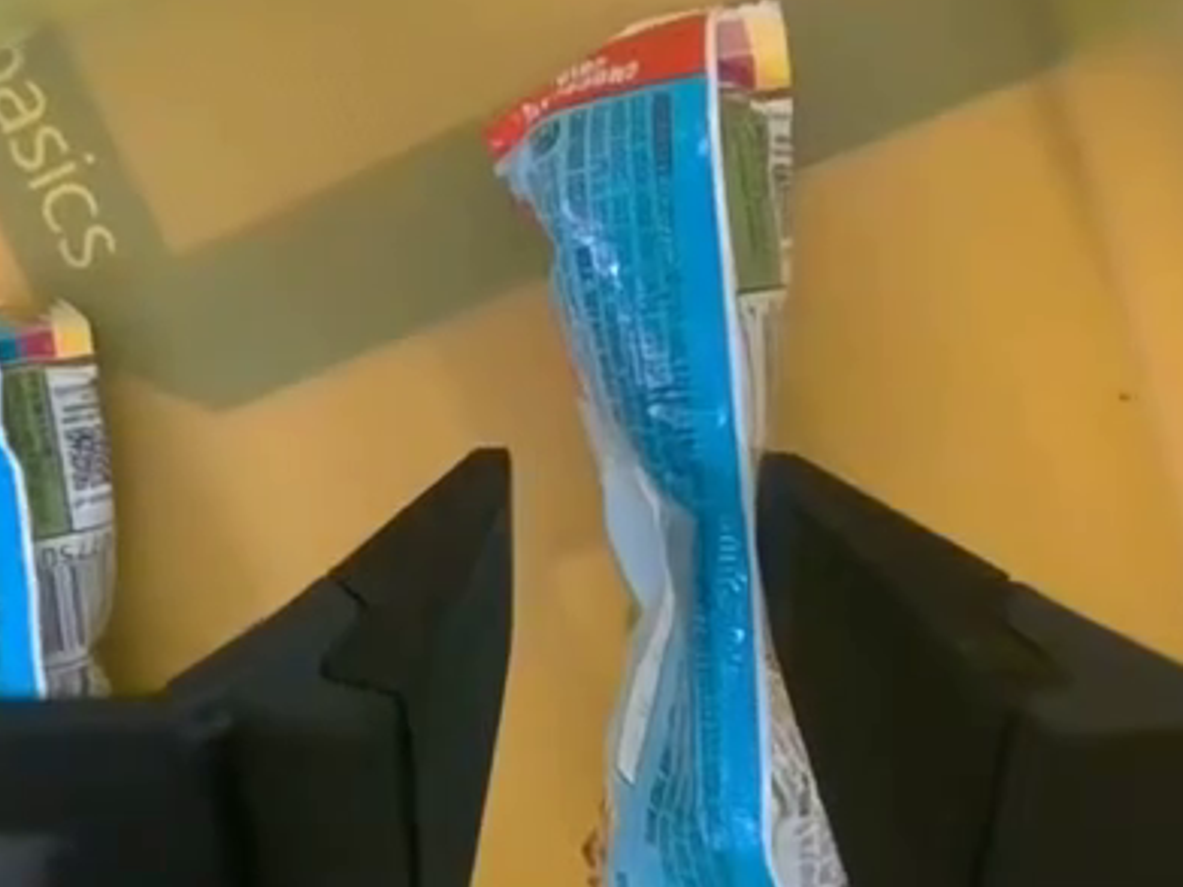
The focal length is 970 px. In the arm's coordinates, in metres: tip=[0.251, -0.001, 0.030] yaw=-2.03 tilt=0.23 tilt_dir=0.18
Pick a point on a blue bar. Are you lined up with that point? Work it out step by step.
Blue bar: pixel (664, 413)
Going straight down, the gripper lands at: (652, 474)
Gap right in the picture ≈ 0.001 m
Gap up in the picture ≈ 0.007 m
Picture right, in the arm's axes = (cos(yaw), sin(yaw)) = (cos(-2.03), sin(-2.03)) = (-0.443, -0.896)
Picture up, in the arm's axes = (-sin(yaw), cos(yaw)) = (0.896, -0.443)
Move = gap right × picture right + gap up × picture up = 0.001 × (-0.443, -0.896) + 0.007 × (0.896, -0.443) = (0.006, -0.004) m
Target = tip + move = (0.251, -0.001) + (0.006, -0.004) = (0.257, -0.005) m
Distance to move = √(0.006² + (-0.004)²) = 0.007 m
Lined up (within 0.02 m)? 0.007 < 0.02, so yes
